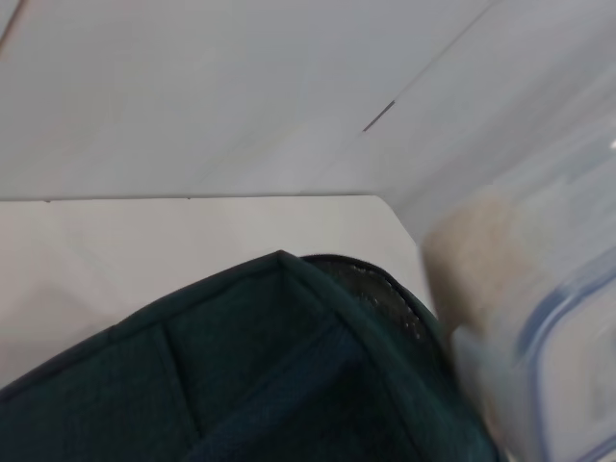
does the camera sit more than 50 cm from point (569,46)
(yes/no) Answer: yes
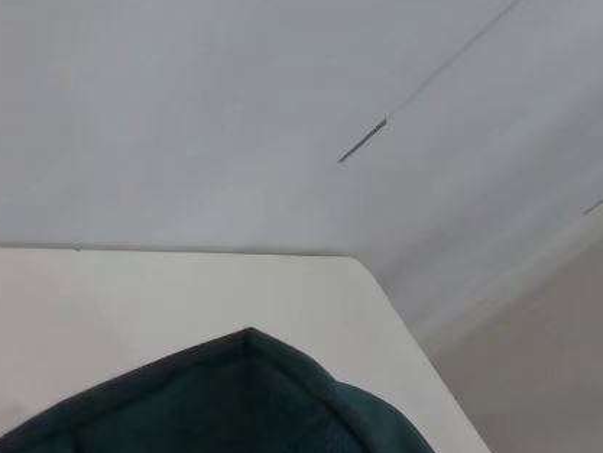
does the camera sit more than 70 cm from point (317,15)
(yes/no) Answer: no
